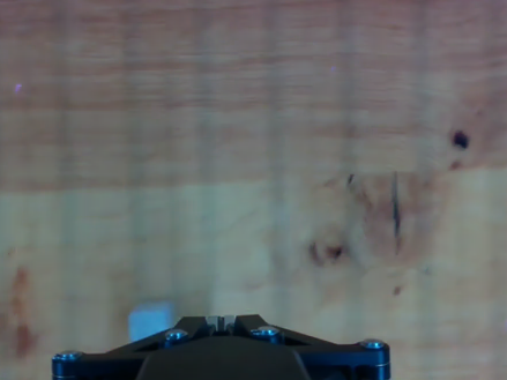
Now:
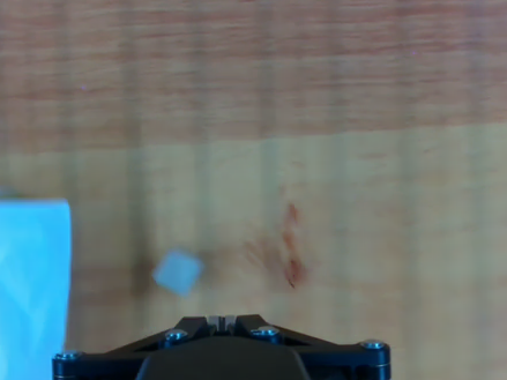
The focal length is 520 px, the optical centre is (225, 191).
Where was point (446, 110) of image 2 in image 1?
[177, 170]
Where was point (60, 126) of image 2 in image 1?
out of view
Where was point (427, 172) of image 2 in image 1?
[159, 234]
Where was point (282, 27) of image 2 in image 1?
[7, 81]
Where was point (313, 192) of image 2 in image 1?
[42, 254]
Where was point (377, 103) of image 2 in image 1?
[106, 162]
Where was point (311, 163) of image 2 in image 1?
[39, 224]
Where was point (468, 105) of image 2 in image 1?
[199, 165]
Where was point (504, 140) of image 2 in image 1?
[235, 201]
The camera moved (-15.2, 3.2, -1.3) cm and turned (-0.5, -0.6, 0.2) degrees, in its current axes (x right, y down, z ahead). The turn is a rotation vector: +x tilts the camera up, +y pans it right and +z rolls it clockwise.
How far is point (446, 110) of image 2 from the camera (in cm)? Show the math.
In image 1: (177, 170)
Lens distortion: small
Corrected for the turn = (177, 170) rotated by (0.5, 0.6, -0.2) degrees = (182, 166)
Disparity in x = 182 - 446 = -264 px
Pixels from centre = 182 - 225 = -43 px
Depth = (focal length · move right - pixels from centre · move ahead) / disparity = (520 · (-15.2) - (-43) · (-1.3)) / (-264) = (-7904 - 55.9) / (-264) = -7959.9 / (-264) = 30.2 cm
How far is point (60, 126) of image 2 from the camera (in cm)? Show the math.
In image 1: out of view, so can't triangulate
Depth ≈ 31.2 cm
